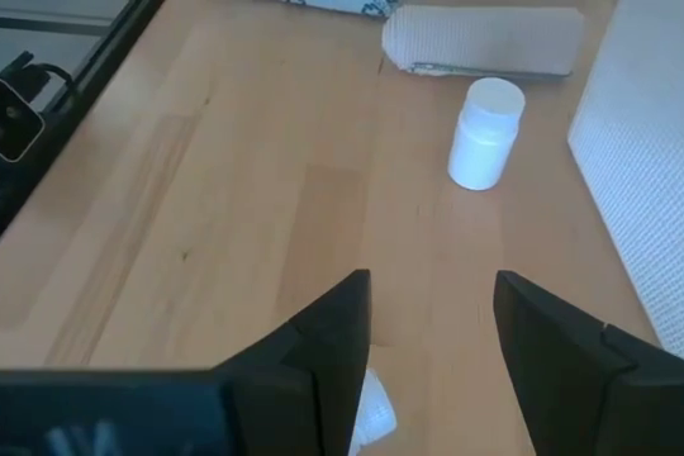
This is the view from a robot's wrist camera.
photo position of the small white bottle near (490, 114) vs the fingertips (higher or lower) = higher
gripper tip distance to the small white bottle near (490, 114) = 16.7 cm
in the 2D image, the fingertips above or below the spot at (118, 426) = above
